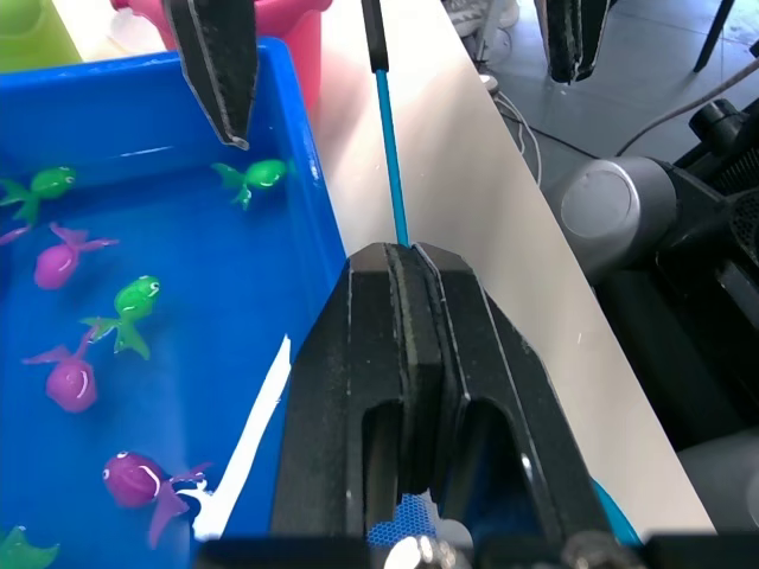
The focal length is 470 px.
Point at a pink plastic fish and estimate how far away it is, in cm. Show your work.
Position in the image: (138, 483)
Edges: (118, 452), (186, 510)
Size in the image = √((186 - 118)² + (510 - 452)²) = 89 px
Actual size ≈ 3.7 cm
Depth = focal length × actual size / size in the image = 470 × 3.7 / 89 = 19.5 cm
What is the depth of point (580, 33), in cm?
10.1
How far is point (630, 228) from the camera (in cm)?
36.5
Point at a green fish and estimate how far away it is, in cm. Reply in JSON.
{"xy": [135, 301], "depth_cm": 22.0}
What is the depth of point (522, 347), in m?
0.065
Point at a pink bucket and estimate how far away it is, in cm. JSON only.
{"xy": [291, 20], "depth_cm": 25.4}
